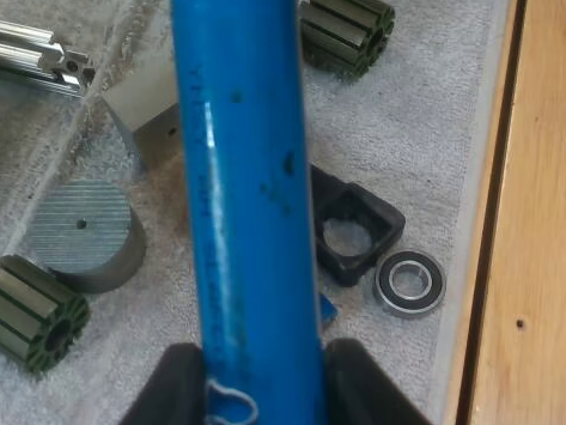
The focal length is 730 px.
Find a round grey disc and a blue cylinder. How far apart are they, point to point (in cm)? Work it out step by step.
Round grey disc: pixel (86, 231), depth ≈ 33.2 cm
Blue cylinder: pixel (235, 29), depth ≈ 7.9 cm
Offset in the image plane ≈ 7.9 cm
Depth offset = 33.2 − 7.9 = 25.3 cm
Straight-line distance = √(offset in the image plane² + depth offset²) = √(7.9² + 25.3²) = 26.5 cm
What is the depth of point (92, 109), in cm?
39.7
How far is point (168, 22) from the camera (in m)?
0.422
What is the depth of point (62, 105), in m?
0.401
